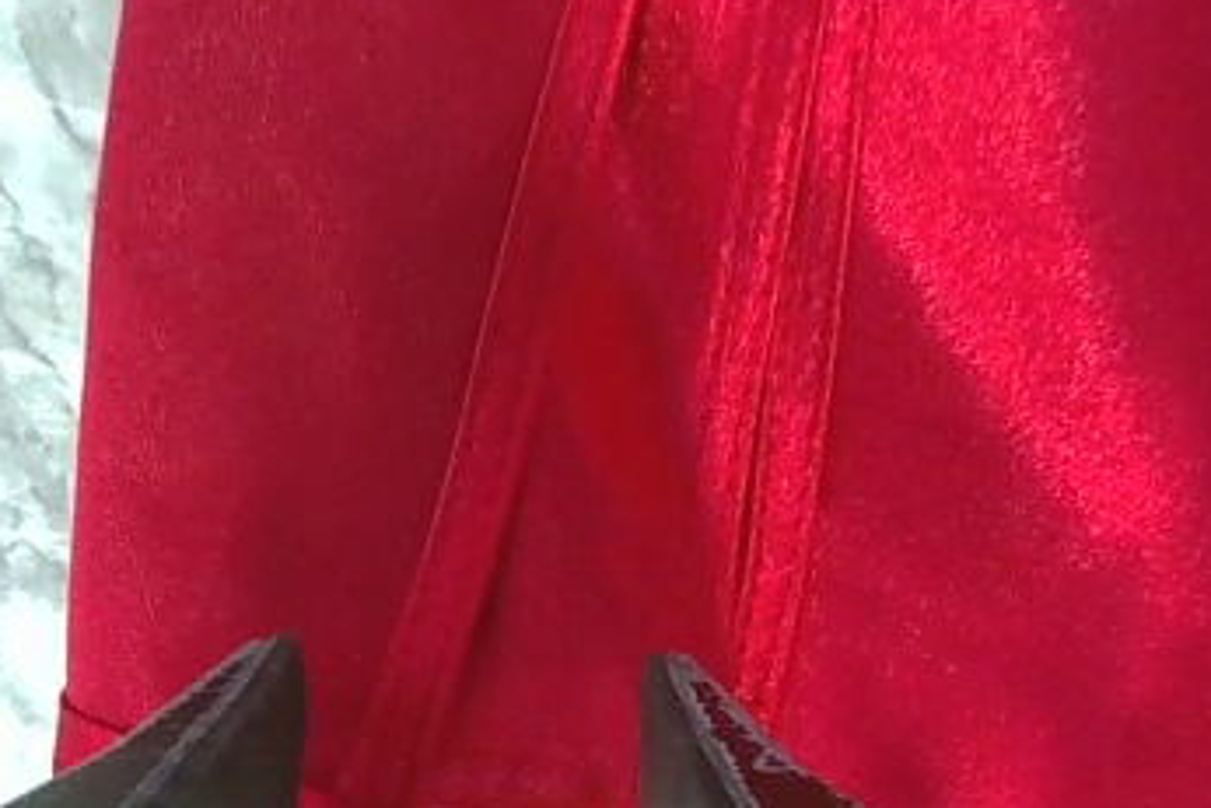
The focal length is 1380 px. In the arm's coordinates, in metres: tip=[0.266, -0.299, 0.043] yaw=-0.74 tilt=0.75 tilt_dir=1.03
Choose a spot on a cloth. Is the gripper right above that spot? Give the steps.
Cloth: pixel (859, 190)
Spot straight below the gripper: (498, 653)
Error right in the picture ≈ 0.040 m
Error up in the picture ≈ 0.054 m
Picture right, in the arm's axes = (cos(yaw), sin(yaw)) = (cos(-0.74), sin(-0.74)) = (0.738, -0.674)
Picture up, in the arm's axes = (-sin(yaw), cos(yaw)) = (0.674, 0.738)
Move = error right × picture right + error up × picture up = 0.040 × (0.738, -0.674) + 0.054 × (0.674, 0.738) = (0.066, 0.013) m
Goal = tip + move = (0.266, -0.299) + (0.066, 0.013) = (0.332, -0.286) m
Length of the move = √(0.066² + 0.013²) = 0.067 m
Lined up (within 0.02 m)? 0.067 ≥ 0.02, so no
